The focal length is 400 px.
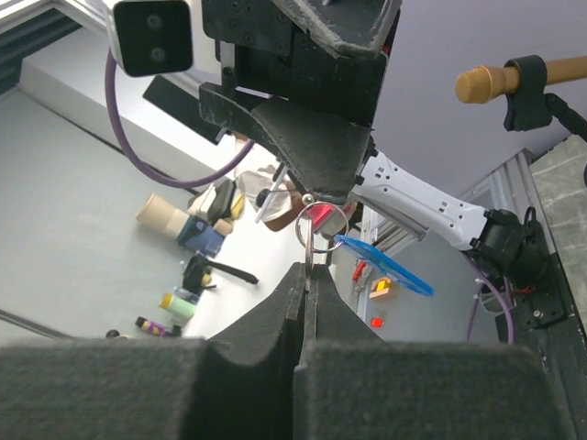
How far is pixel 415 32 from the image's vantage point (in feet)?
2.235

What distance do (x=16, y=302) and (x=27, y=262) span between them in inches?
9.91

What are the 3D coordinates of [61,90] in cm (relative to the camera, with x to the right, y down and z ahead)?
(-171.0, -96.4, 307.5)

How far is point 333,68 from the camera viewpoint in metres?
0.208

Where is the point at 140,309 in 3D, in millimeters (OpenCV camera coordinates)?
(-994, 586, 2696)

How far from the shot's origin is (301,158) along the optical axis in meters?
0.185

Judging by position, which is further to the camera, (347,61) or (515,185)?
(515,185)

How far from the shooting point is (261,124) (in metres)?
0.208

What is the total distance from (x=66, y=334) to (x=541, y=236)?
2.570 meters

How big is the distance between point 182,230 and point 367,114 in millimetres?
2924

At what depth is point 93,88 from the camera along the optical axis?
10.306 ft

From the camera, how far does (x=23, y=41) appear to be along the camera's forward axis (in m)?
3.027

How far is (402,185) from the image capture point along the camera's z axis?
57.1cm

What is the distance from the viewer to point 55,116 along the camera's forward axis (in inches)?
124.01

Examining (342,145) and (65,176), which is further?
(65,176)

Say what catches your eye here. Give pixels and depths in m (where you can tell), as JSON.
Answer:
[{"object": "ring", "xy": [321, 228]}, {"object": "brown cylinder", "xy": [577, 69], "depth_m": 0.514}, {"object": "blue key", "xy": [384, 266]}]

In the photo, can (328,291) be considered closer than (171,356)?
No

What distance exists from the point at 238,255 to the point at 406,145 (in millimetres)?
2313
